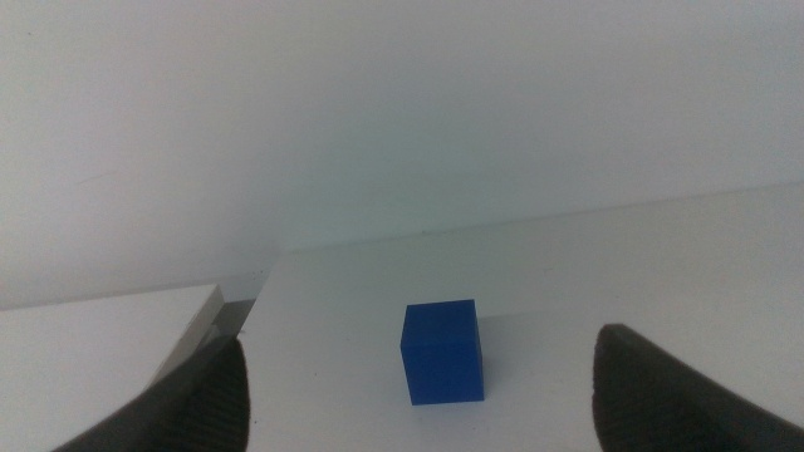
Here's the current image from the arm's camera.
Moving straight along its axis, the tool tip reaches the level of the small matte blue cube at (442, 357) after 0.22 m.
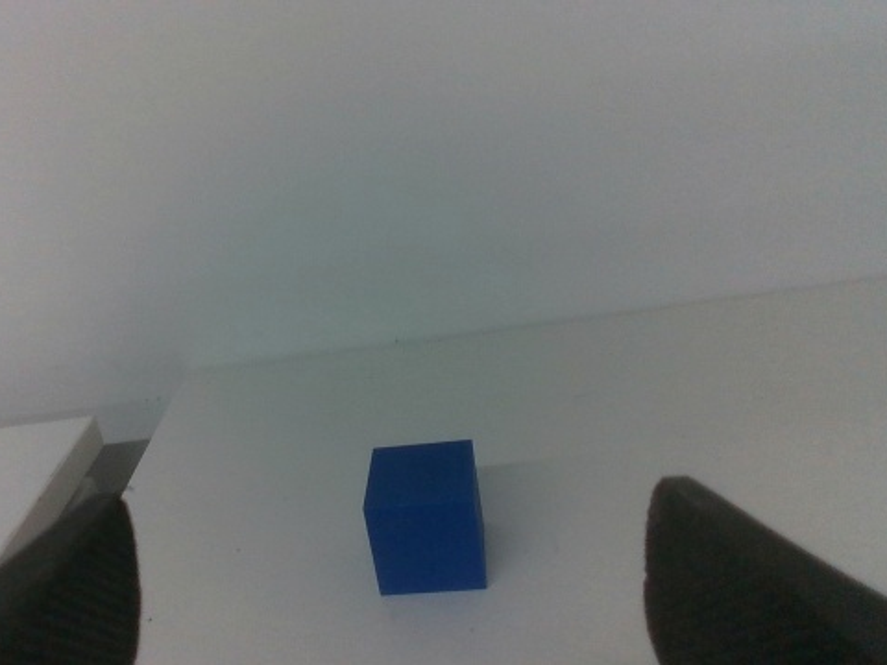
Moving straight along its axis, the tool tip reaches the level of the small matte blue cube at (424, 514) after 0.22 m.
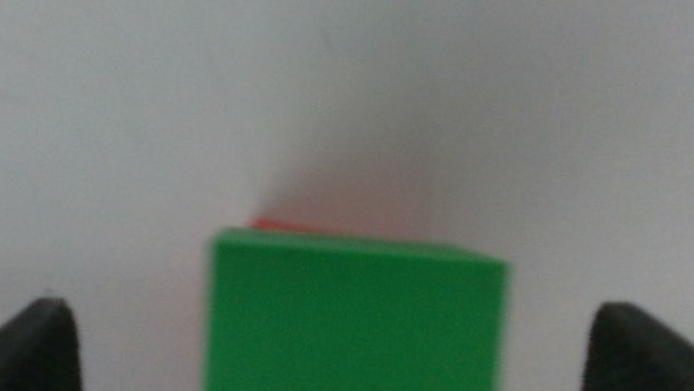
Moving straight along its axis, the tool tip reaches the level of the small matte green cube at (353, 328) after 0.04 m.
